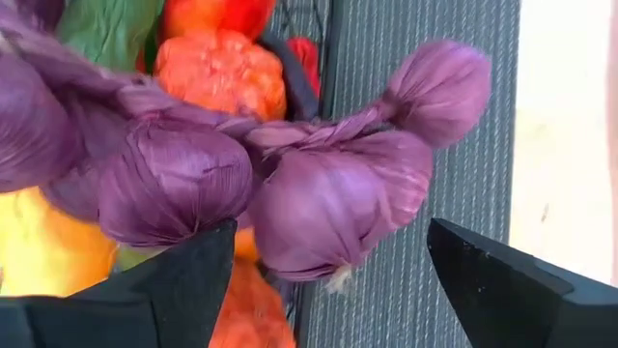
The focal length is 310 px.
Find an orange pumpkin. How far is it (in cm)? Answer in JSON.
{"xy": [217, 72], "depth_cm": 16.1}
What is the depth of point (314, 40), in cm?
28.2
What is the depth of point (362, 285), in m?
0.261
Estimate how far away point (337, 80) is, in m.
0.275
